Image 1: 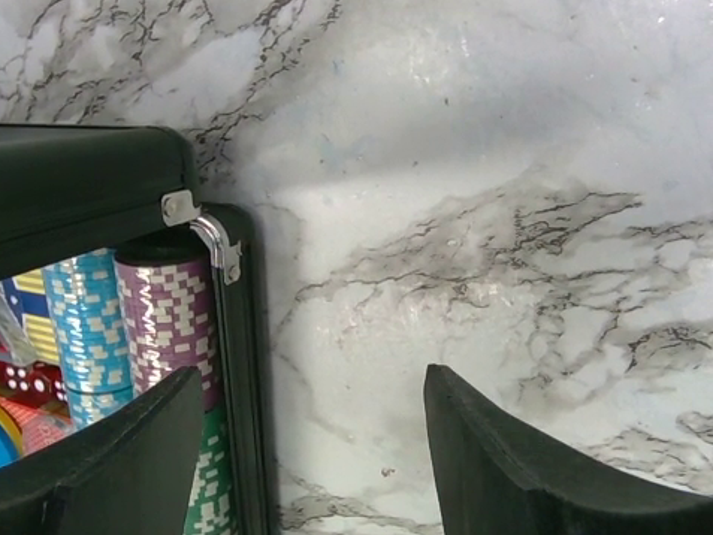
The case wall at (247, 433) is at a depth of 25.4 centimeters.
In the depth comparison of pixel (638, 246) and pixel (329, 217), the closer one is pixel (638, 246).
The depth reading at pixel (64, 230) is 15.0 centimeters.
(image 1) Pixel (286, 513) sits 29.8 centimeters from the camera.
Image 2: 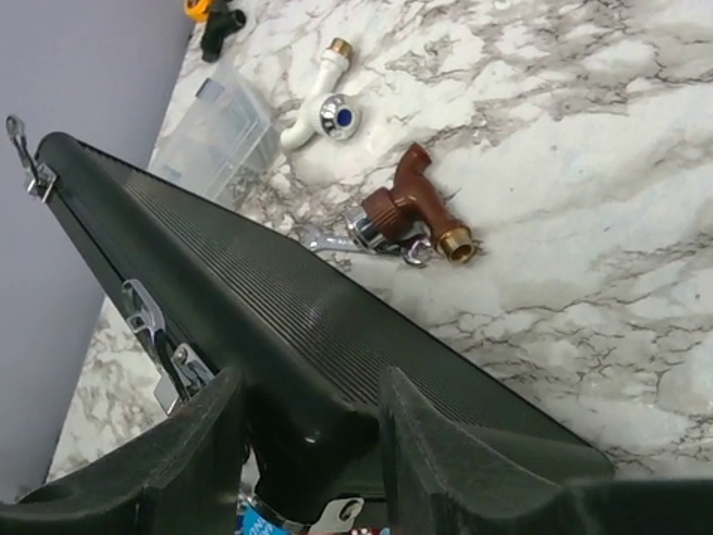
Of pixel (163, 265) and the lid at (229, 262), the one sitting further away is the lid at (229, 262).
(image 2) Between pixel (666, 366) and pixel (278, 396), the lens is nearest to pixel (278, 396).
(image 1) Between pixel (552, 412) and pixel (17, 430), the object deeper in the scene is pixel (17, 430).
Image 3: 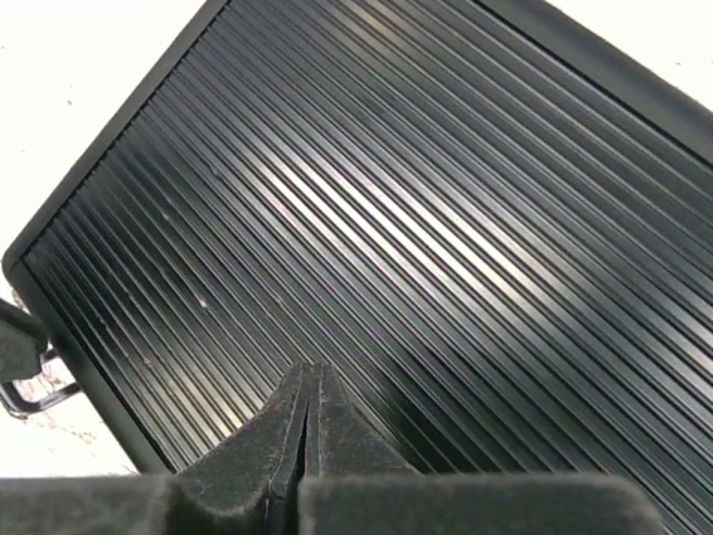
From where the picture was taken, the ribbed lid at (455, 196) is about 22.8 centimeters away.
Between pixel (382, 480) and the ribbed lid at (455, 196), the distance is 20.1 centimeters.
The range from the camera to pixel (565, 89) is 22.1 centimeters.
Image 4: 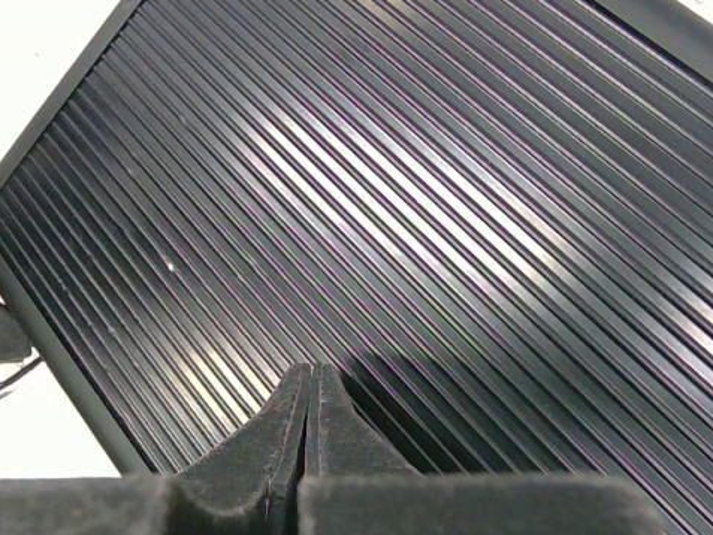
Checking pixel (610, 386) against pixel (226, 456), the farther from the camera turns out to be pixel (610, 386).
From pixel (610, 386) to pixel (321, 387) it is 8.8 centimeters.
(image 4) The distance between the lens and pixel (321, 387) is 12.2 centimeters.
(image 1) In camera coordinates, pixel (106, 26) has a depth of 24.9 centimeters.
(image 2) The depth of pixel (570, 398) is 33.8 centimeters.
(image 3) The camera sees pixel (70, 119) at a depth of 32.5 centimeters.
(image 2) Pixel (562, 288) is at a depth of 36.3 centimeters.
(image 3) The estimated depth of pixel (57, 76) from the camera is 33.5 centimeters.
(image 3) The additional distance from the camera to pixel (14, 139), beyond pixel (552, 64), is 11.3 centimeters.
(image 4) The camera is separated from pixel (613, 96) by 17.5 centimeters.
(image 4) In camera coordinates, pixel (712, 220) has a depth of 16.1 centimeters.
